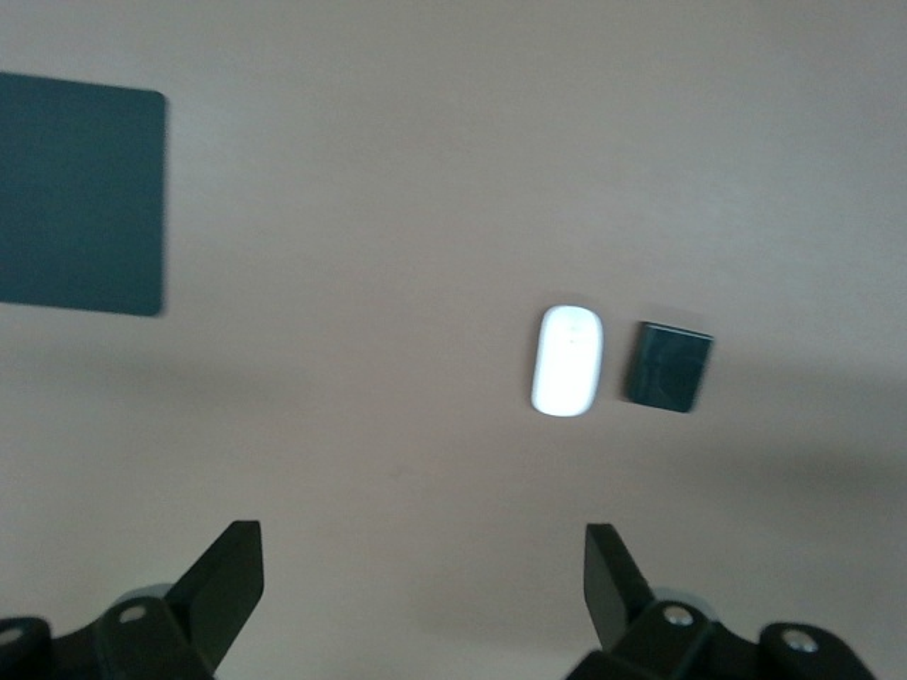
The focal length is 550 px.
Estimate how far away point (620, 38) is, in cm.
51.2
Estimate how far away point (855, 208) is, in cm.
55.4
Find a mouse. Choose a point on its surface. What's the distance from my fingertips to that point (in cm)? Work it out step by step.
Where the fingertips would meet: at (423, 553), depth ~ 16.4 cm
Mouse: at (567, 361), depth ~ 54.3 cm
Ahead = object depth - fingertip depth = 54.3 - 16.4 = 37.9 cm
Right of the fingertips ~ 11.8 cm
Down from the fingertips ~ -4.7 cm
Total distance = sqrt(ahead**2 + right**2 + down**2) = sqrt(37.9**2 + 11.8**2 + (-4.7)**2) = 40.0 cm
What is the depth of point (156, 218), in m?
0.515
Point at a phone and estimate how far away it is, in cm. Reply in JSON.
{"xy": [669, 366], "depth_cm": 56.2}
